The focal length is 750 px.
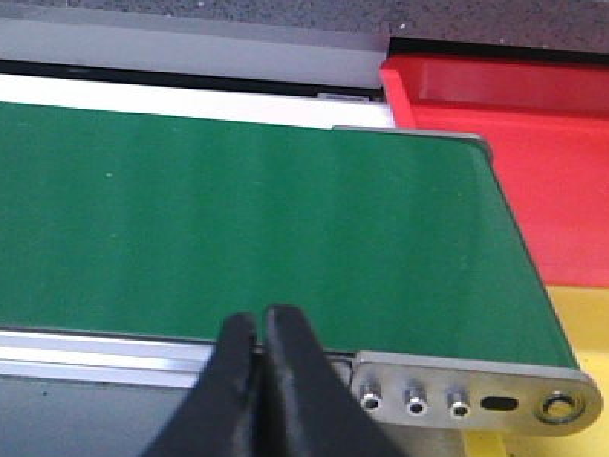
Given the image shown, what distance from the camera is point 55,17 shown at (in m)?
0.504

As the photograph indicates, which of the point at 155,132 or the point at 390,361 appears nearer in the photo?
the point at 390,361

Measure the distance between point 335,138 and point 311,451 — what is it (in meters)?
0.290

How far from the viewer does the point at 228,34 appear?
518 mm

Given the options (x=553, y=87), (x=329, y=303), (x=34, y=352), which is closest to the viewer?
(x=34, y=352)

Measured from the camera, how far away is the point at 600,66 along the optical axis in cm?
53.6

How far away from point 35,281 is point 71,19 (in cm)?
30.4

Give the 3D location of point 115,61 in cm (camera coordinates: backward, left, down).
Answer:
(-53.4, 13.7, -12.1)

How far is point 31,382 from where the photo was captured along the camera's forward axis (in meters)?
0.251

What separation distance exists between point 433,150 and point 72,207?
169 millimetres

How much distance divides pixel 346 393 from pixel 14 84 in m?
0.494

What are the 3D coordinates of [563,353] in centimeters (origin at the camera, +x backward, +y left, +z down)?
(-25.8, -8.4, 4.0)

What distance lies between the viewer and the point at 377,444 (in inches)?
3.14

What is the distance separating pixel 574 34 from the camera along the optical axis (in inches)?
20.05

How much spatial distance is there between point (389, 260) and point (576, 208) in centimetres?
21.1

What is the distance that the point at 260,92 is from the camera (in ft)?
1.814

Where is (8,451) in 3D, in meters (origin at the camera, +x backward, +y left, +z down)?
(-0.276, 0.107, 0.080)

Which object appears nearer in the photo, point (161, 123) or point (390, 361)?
point (390, 361)

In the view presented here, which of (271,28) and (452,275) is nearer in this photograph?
(452,275)

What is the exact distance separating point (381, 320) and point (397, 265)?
3.2 cm

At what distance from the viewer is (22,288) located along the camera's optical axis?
25.5 cm

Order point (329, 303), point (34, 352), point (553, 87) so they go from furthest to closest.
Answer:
point (553, 87) → point (329, 303) → point (34, 352)

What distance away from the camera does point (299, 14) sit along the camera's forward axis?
498 millimetres
